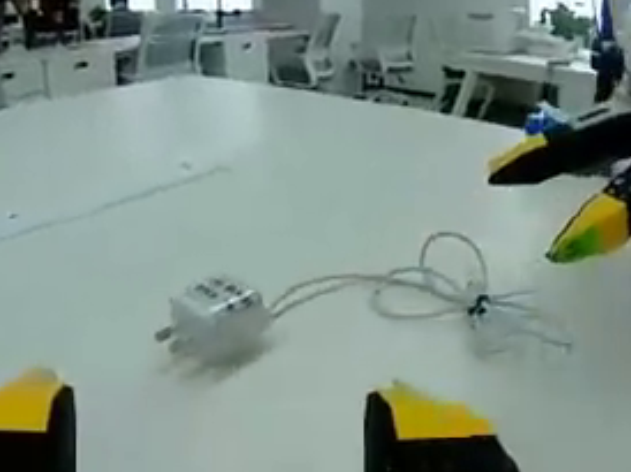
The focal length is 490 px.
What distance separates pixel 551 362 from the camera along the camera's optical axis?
0.254 meters

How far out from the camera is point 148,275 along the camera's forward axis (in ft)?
1.064

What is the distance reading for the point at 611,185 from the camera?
0.802 ft

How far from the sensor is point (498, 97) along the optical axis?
2371 millimetres

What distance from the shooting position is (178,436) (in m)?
0.203

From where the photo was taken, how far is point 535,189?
493mm

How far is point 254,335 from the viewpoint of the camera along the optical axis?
10.26 inches

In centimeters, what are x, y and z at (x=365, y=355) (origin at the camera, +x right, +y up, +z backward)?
(2.9, -6.6, -26.3)

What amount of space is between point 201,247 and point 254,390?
15.7cm

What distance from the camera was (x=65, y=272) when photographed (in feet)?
1.036

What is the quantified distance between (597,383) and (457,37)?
2.288 metres

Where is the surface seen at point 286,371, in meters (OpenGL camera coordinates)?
(-0.013, -0.071, -0.250)

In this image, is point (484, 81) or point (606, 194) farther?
point (484, 81)

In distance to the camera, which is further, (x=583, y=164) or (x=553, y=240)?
(x=553, y=240)

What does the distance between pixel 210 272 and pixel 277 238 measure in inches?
2.79

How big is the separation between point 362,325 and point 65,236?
25.0 centimetres

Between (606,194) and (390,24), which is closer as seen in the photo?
(606,194)

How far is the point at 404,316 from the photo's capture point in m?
0.297

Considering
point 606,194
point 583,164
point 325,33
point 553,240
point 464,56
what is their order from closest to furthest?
point 606,194 → point 583,164 → point 553,240 → point 464,56 → point 325,33

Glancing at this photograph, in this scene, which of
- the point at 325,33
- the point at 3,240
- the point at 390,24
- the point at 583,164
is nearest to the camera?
the point at 583,164

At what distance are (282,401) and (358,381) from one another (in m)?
0.041

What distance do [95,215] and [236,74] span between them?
2.833 meters

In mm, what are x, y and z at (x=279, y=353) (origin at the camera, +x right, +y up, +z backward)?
(-18, -64, -263)
